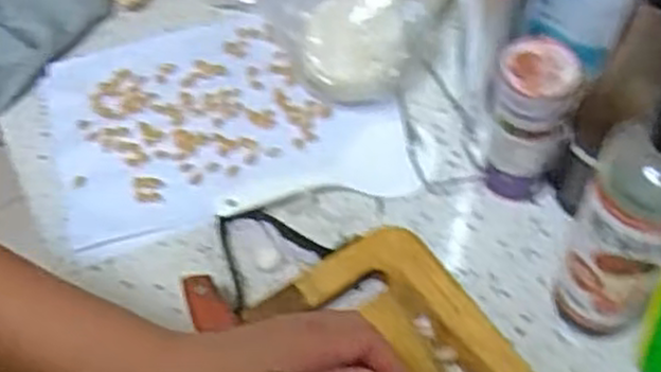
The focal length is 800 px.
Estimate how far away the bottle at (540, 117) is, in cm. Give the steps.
Endpoints: (553, 38), (500, 196)
Actual span ≈ 12.4 cm
Span in pixels = √((553 − 500)² + (196 − 38)²) = 167 px
Distance = focal length × actual span / span in pixels = 800 × 12.4 / 167 = 59.4 cm
